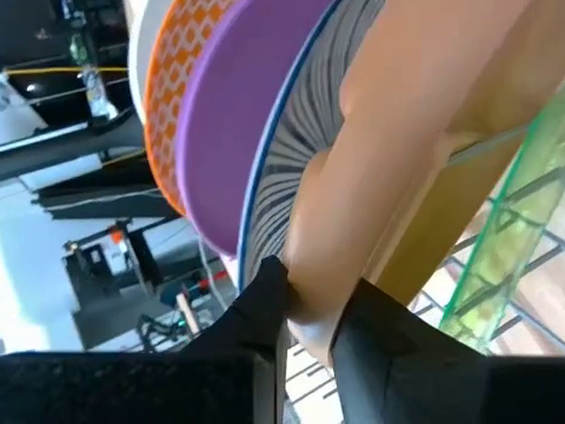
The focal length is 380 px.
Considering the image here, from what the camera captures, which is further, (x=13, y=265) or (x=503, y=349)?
(x=13, y=265)

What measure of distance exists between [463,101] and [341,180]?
0.03m

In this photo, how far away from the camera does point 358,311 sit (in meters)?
0.08

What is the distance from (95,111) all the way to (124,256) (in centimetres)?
127.9

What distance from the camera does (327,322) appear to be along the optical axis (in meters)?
0.09

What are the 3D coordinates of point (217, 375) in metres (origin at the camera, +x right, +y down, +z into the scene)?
(-0.006, 0.015, 0.035)

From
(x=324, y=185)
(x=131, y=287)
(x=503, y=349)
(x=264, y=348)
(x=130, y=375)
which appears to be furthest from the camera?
(x=131, y=287)

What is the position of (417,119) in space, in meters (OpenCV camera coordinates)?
(0.025, -0.017, 0.072)

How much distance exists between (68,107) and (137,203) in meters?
1.10

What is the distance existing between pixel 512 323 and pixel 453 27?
1.147 feet

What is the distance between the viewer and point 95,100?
7.919 ft

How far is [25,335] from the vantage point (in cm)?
332.7

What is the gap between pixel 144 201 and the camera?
12.847ft

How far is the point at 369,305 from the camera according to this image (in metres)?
0.08

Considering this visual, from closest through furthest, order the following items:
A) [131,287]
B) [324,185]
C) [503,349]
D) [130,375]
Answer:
1. [130,375]
2. [324,185]
3. [503,349]
4. [131,287]

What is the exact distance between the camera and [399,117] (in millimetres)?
73

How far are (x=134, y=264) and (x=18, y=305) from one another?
1291 mm

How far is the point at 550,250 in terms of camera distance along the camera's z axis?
28.4 cm

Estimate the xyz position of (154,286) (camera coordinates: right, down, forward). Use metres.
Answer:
(-1.089, 0.637, 3.208)

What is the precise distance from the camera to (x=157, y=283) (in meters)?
3.24

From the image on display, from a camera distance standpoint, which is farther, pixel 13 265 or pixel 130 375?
pixel 13 265

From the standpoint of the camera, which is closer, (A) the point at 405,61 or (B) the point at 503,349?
(A) the point at 405,61

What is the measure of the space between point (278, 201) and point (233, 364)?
10.6 centimetres
